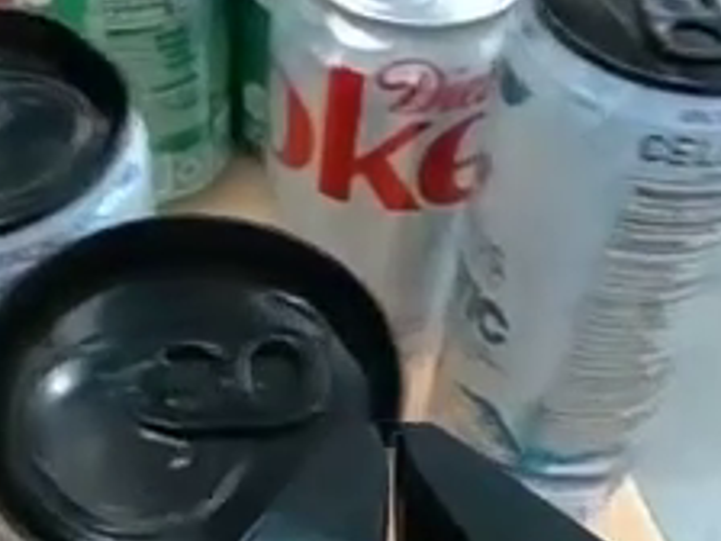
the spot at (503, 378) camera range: 24cm
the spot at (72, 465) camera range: 12cm
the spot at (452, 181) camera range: 27cm
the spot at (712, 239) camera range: 20cm
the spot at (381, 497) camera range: 9cm
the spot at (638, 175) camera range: 18cm
